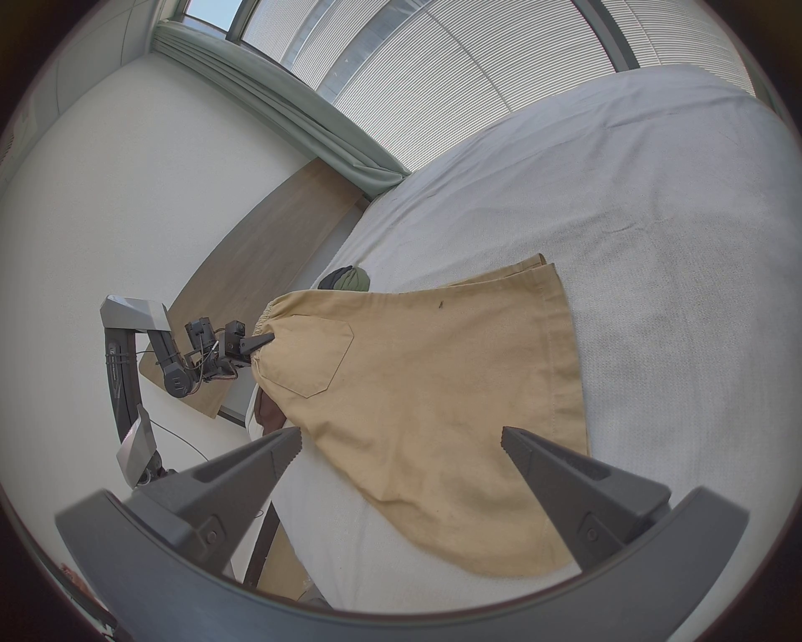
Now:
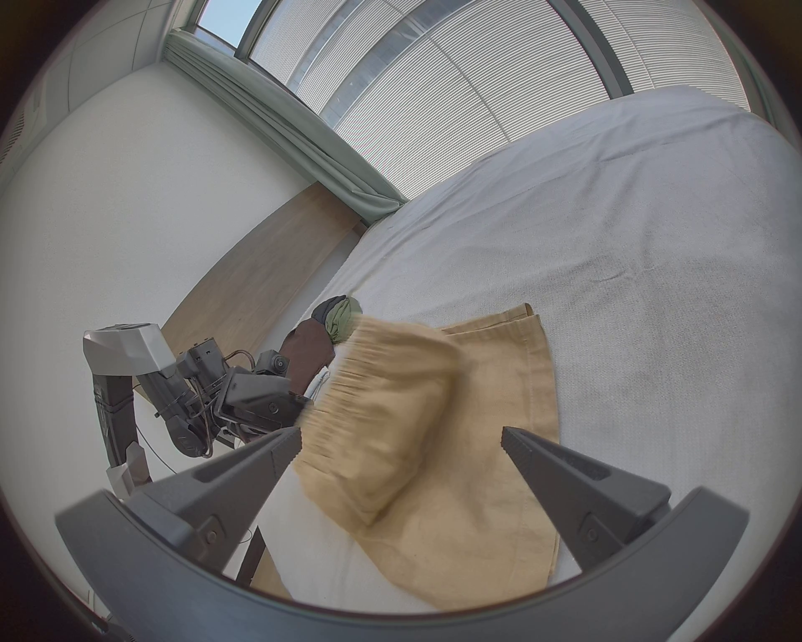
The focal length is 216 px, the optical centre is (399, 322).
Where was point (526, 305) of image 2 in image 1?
[540, 255]
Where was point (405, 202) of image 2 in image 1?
[408, 174]
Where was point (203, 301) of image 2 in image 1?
[208, 282]
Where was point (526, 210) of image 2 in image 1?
[535, 172]
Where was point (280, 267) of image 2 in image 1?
[284, 244]
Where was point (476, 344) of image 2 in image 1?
[489, 294]
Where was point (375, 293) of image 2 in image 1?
[382, 260]
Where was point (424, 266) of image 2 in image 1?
[432, 231]
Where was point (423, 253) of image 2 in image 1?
[430, 219]
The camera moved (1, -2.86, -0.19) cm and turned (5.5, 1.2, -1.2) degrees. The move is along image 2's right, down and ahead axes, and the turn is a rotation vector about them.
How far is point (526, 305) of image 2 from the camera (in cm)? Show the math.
Match in image 1: (540, 255)
Lens distortion: too large to triangulate
Estimated depth ≈ 20.1 cm
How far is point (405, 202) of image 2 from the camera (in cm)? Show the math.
Match in image 1: (408, 174)
Lens distortion: too large to triangulate
Estimated depth ≈ 120.2 cm
